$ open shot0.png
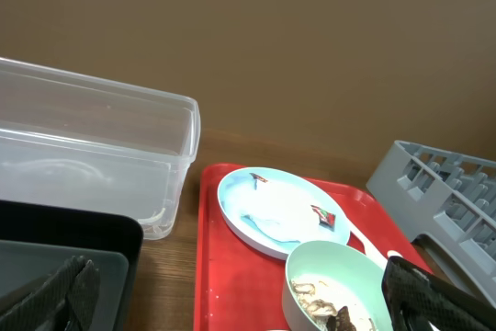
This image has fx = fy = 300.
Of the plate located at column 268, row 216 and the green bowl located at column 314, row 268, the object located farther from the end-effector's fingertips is the plate.
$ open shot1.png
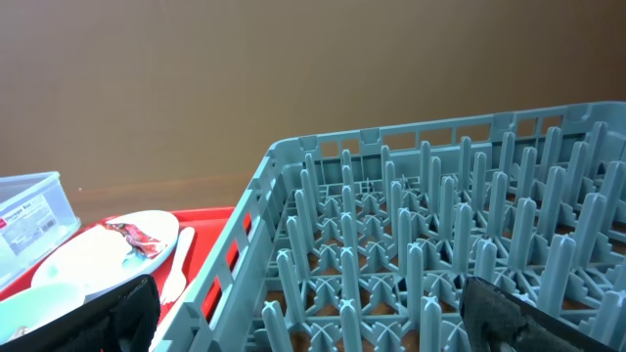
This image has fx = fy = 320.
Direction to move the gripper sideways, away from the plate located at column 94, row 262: right.
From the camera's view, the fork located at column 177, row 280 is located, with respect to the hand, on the left.
